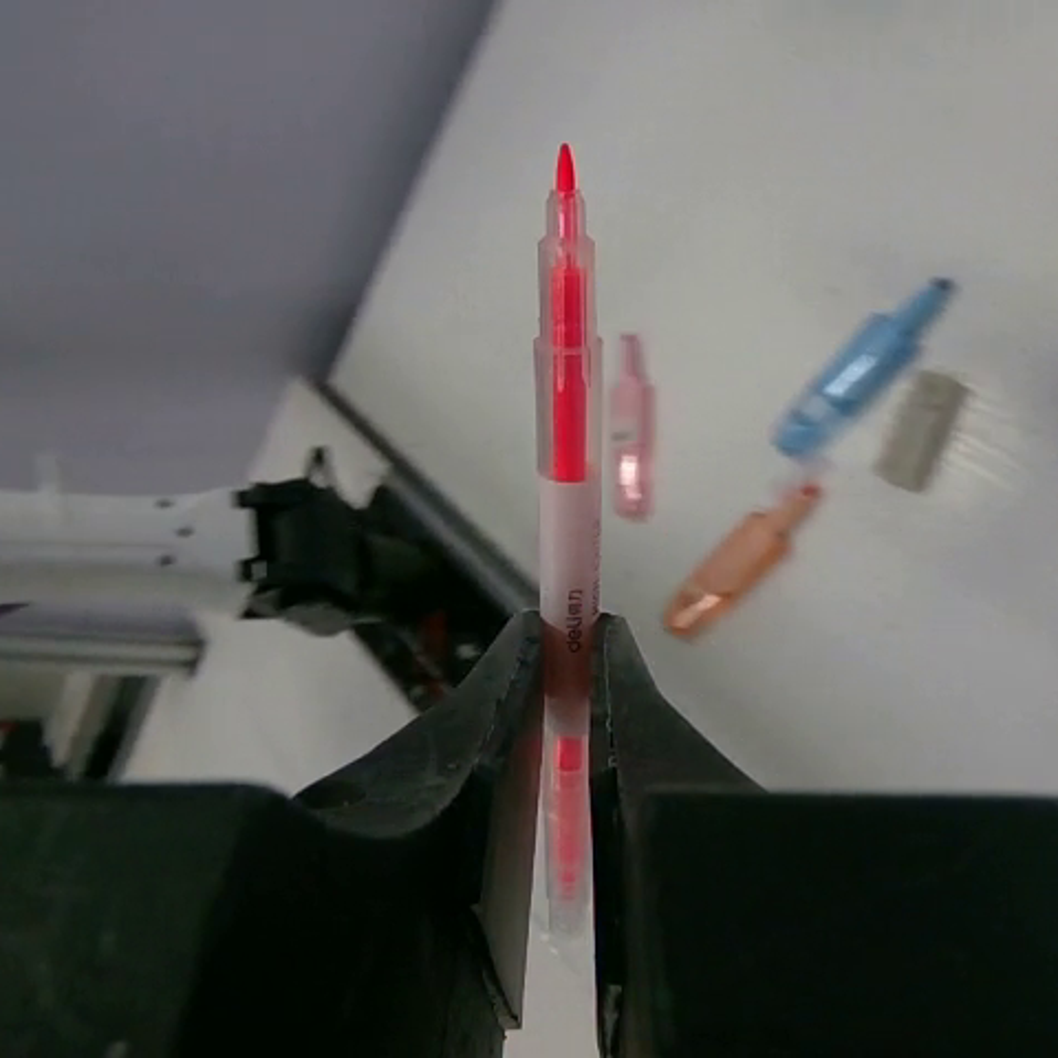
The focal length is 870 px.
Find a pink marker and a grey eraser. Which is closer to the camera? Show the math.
Pink marker: at (631, 397), depth ≈ 52.7 cm
Grey eraser: at (924, 419), depth ≈ 40.3 cm
Compare the depths: 40.3 < 52.7
Answer: grey eraser
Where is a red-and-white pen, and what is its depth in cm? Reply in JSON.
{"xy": [567, 347], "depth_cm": 12.4}
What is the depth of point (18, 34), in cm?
57.5
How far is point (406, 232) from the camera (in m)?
0.742
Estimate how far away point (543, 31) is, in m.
0.664
